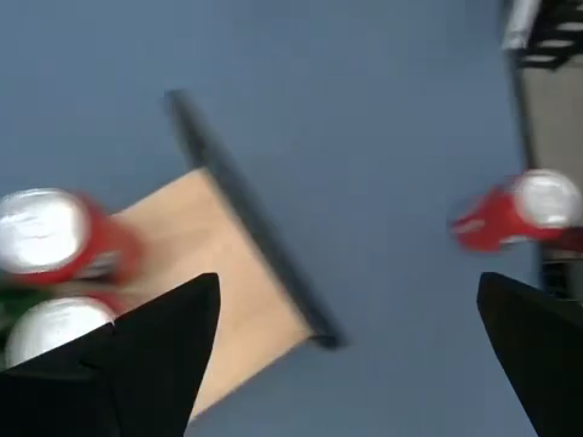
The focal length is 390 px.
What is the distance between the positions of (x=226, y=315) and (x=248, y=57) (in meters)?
0.309

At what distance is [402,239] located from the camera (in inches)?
17.31

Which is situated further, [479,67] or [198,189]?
[479,67]

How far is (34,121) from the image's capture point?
1.450ft

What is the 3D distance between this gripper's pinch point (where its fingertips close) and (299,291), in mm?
313

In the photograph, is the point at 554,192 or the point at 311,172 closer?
the point at 554,192

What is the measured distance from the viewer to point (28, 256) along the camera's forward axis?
0.247 m

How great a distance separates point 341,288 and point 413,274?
0.272 ft

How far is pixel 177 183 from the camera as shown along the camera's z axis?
39.2cm

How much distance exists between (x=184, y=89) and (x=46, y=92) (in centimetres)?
14.9

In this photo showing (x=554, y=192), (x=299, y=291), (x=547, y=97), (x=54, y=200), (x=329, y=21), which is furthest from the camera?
(x=547, y=97)

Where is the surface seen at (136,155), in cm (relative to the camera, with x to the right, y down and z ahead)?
(-17.0, -6.9, 44.1)

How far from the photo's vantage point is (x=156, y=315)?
0.080 metres

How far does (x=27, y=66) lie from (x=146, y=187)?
0.654 feet

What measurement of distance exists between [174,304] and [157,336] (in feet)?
0.038

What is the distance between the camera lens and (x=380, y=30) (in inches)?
20.05

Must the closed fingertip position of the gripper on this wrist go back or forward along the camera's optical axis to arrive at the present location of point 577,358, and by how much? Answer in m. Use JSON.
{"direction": "back", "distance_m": 0.040}

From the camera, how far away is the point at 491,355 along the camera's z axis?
413 millimetres

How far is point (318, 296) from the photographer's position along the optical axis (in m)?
0.417

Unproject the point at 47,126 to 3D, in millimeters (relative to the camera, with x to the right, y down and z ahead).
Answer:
(-266, -100, 442)

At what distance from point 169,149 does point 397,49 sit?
1.033 feet

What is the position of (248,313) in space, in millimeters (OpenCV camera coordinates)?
(-40, 88, 365)

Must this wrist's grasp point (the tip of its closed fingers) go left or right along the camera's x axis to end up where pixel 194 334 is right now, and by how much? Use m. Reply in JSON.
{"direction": "left", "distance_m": 0.038}

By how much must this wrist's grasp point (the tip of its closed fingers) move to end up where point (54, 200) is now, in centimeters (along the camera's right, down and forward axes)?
(-16.7, -3.1, 14.9)

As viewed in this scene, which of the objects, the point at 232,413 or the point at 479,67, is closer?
the point at 232,413

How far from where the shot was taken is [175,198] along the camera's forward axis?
1.271 ft

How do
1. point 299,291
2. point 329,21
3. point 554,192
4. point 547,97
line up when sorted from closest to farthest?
point 554,192
point 299,291
point 329,21
point 547,97
